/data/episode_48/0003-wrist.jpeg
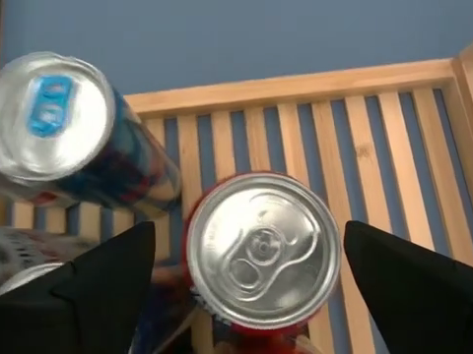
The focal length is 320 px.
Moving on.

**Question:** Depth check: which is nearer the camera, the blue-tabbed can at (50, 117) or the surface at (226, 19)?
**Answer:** Looks like the blue-tabbed can at (50, 117).

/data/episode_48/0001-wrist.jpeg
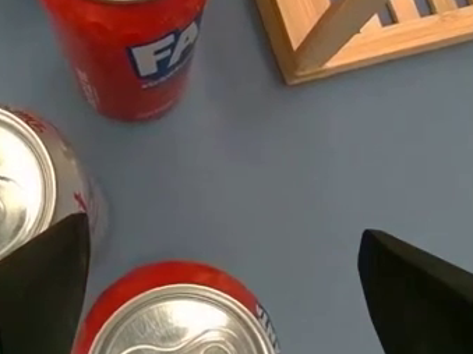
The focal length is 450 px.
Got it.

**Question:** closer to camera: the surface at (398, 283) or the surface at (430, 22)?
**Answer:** Should be the surface at (398, 283).

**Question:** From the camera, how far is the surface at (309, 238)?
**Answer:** 0.258 metres.

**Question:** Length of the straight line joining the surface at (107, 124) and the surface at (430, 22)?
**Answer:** Around 0.197 metres.

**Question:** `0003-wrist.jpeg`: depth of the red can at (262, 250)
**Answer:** I'd say 0.129 metres.

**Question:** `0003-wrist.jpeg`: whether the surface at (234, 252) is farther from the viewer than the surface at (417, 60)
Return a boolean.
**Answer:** false

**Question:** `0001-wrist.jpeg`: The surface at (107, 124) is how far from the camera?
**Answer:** It's roughly 0.248 metres from the lens.

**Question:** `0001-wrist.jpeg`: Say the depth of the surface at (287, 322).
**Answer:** 0.249 metres from the camera.

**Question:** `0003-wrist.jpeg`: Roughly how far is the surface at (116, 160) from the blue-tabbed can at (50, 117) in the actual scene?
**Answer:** Best guess: 0.028 metres.

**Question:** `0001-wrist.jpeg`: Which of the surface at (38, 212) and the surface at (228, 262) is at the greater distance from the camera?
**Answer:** The surface at (228, 262) is more distant.

